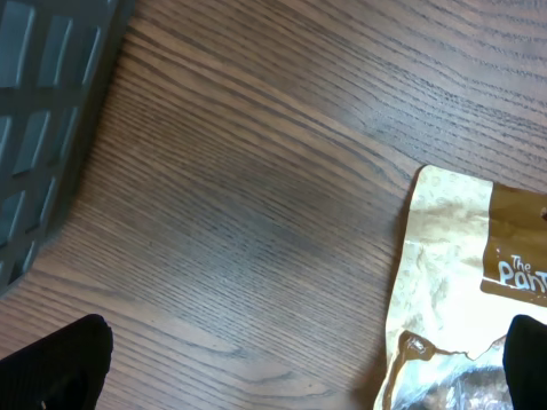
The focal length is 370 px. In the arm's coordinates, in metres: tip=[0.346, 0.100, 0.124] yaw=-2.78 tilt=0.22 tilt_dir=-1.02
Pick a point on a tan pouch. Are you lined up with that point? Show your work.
Tan pouch: at (514, 251)
Spot straight below the gripper: (309, 208)
Error right in the picture ≈ 0.114 m
Error up in the picture ≈ -0.018 m
Picture right, in the arm's axes = (cos(yaw), sin(yaw)) = (cos(-2.78), sin(-2.78)) = (-0.935, -0.354)
Picture up, in the arm's axes = (-sin(yaw), cos(yaw)) = (0.354, -0.935)
Move = error right × picture right + error up × picture up = 0.114 × (-0.935, -0.354) + (-0.018) × (0.354, -0.935) = (-0.113, -0.024) m
Target = tip + move = (0.346, 0.100) + (-0.113, -0.024) = (0.233, 0.076) m
Distance to move = √((-0.113)² + (-0.024)²) = 0.116 m
Lined up (within 0.02 m)? 0.116 ≥ 0.02, so no
